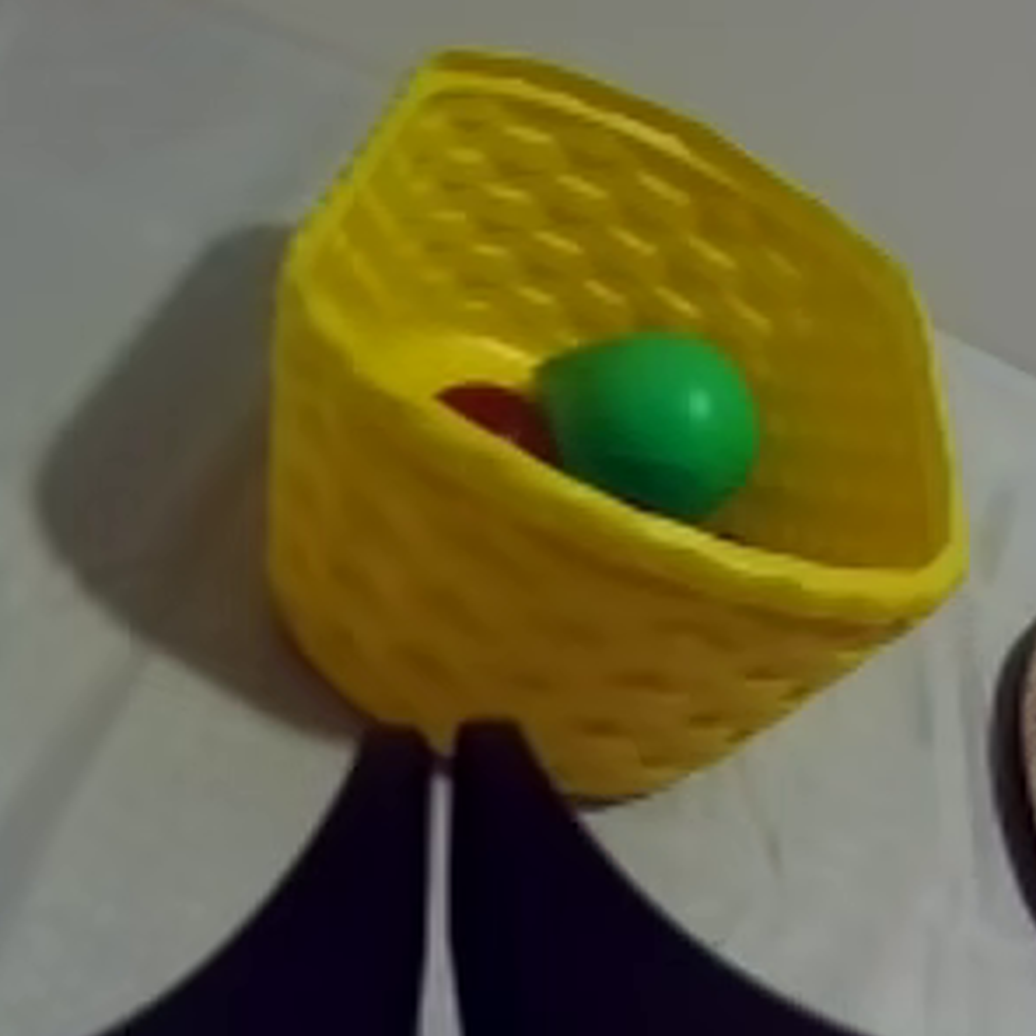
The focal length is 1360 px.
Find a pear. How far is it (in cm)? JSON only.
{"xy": [652, 418], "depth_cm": 41.6}
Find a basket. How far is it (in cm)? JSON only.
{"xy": [530, 603], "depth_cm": 29.4}
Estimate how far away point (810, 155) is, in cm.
63.5
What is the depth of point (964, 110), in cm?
60.6
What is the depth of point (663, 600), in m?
0.284
